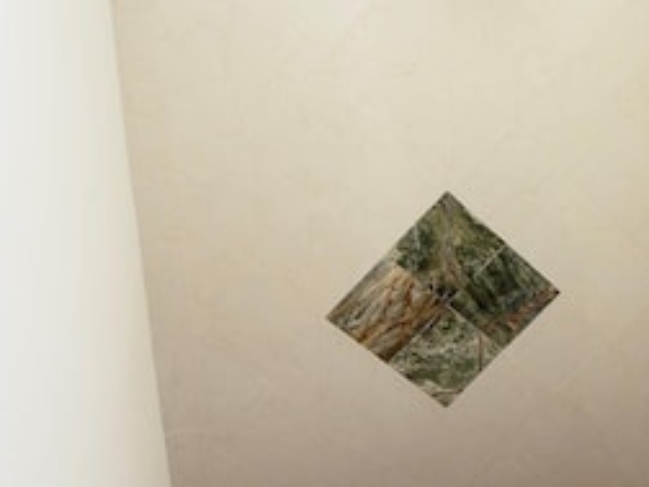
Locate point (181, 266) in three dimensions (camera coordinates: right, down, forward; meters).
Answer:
(-0.37, 0.06, 2.55)

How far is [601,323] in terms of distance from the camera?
2723 mm

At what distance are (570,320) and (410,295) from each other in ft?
1.73

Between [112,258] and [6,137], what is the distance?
2.49 feet

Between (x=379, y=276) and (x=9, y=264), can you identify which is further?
(x=379, y=276)

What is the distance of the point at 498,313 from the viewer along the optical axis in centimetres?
268

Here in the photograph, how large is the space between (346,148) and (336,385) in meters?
0.74

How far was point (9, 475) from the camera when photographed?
4.21 feet

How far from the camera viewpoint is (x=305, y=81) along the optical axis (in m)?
2.38

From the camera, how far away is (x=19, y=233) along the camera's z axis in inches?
55.9

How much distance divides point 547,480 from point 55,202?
1.98 meters

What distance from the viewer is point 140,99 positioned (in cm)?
237

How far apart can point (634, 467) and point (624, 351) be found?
0.49m

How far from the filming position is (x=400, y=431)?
9.21ft

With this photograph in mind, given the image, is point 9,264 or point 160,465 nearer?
point 9,264

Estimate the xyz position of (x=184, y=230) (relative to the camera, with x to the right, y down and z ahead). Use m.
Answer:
(-0.36, -0.03, 2.51)

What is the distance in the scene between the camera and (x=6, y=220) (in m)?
1.36

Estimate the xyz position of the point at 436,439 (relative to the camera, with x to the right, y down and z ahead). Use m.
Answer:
(0.36, 0.63, 2.83)

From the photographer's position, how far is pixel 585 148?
2.50 meters

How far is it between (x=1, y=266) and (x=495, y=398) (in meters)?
1.82

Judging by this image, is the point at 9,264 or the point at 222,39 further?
the point at 222,39
